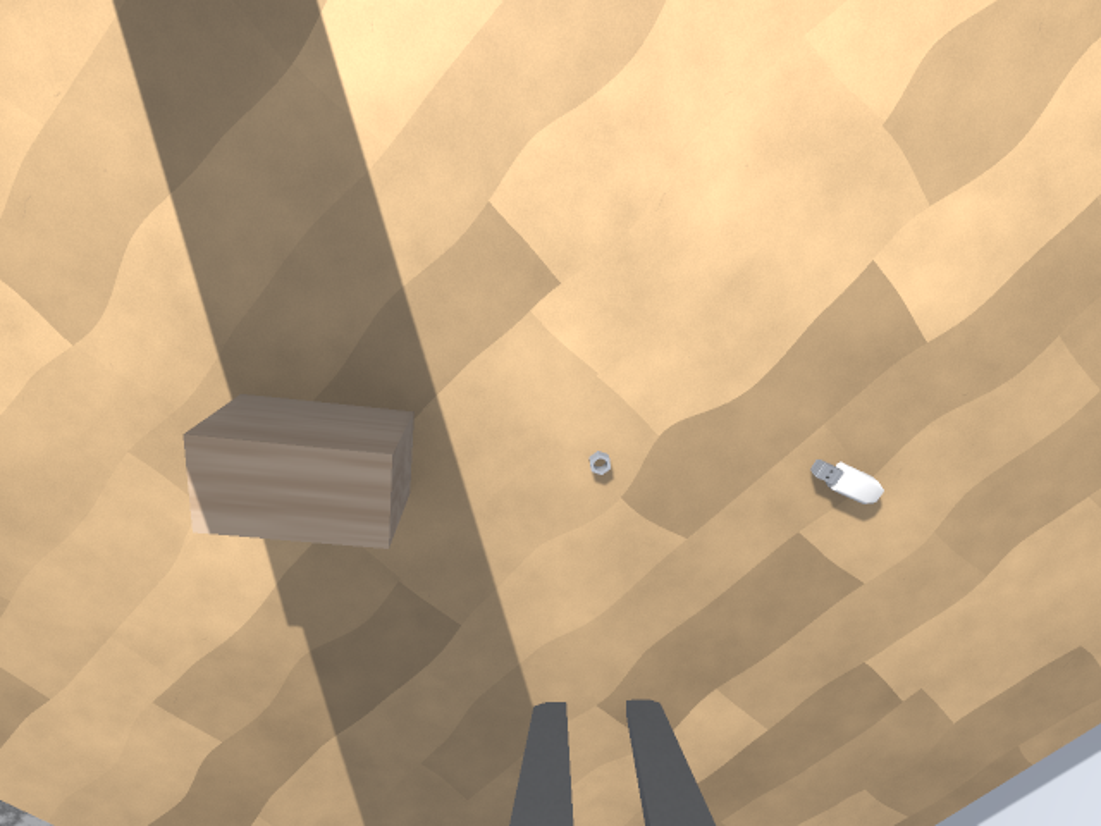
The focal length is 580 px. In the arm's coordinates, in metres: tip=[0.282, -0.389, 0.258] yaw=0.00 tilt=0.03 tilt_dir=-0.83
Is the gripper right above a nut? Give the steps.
Nut: at (599, 468)
Where the gripper would land: (555, 422)
Error right in the picture ≈ 0.021 m
Error up in the picture ≈ -0.025 m
Picture right, in the arm's axes = (cos(yaw), sin(yaw)) = (cos(0.00), sin(0.00)) = (1.000, 0.000)
Picture up, in the arm's axes = (-sin(yaw), cos(yaw)) = (0.000, 1.000)
Move = error right · picture right + error up · picture up = 0.021 · (1.000, 0.000) + (-0.025) · (0.000, 1.000) = (0.021, -0.025) m
New position = tip + move = (0.282, -0.389) + (0.021, -0.025) = (0.303, -0.414) m
Distance to move = √(0.021² + (-0.025)²) = 0.033 m
Lined up (within 0.02 m)? 0.033 ≥ 0.02, so no
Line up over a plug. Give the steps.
Plug: at (848, 480)
Where the gripper would land: (555, 422)
Error right in the picture ≈ 0.144 m
Error up in the picture ≈ -0.032 m
Picture right, in the arm's axes = (cos(yaw), sin(yaw)) = (cos(0.00), sin(0.00)) = (1.000, 0.000)
Picture up, in the arm's axes = (-sin(yaw), cos(yaw)) = (0.000, 1.000)
Move = error right · picture right + error up · picture up = 0.144 · (1.000, 0.000) + (-0.032) · (0.000, 1.000) = (0.144, -0.032) m
New position = tip + move = (0.282, -0.389) + (0.144, -0.032) = (0.426, -0.421) m
Distance to move = √(0.144² + (-0.032)²) = 0.148 m
Lined up before moving (within 0.02 m)? 0.148 ≥ 0.02, so no
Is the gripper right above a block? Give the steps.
Block: at (300, 470)
Where the gripper would land: (555, 422)
Error right in the picture ≈ -0.104 m
Error up in the picture ≈ 0.002 m
Picture right, in the arm's axes = (cos(yaw), sin(yaw)) = (cos(0.00), sin(0.00)) = (1.000, 0.000)
Picture up, in the arm's axes = (-sin(yaw), cos(yaw)) = (0.000, 1.000)
Move = error right · picture right + error up · picture up = -0.104 · (1.000, 0.000) + 0.002 · (0.000, 1.000) = (-0.104, 0.002) m
New position = tip + move = (0.282, -0.389) + (-0.104, 0.002) = (0.178, -0.387) m
Distance to move = √((-0.104)² + 0.002²) = 0.104 m
Lined up (within 0.02 m)? 0.104 ≥ 0.02, so no
